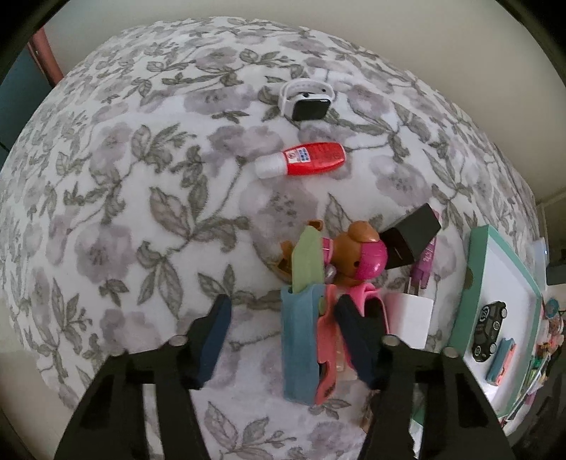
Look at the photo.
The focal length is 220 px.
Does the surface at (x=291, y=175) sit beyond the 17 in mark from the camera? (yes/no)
No
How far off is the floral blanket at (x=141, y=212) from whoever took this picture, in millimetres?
158 mm or so.
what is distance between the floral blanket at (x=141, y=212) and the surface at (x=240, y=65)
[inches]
That's roughly 8.8 in.
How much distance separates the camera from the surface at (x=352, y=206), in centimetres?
I'd say 17.9 cm.
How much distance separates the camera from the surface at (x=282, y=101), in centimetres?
Roughly 17.3 cm.
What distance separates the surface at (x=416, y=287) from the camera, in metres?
I'd say 0.168 m.
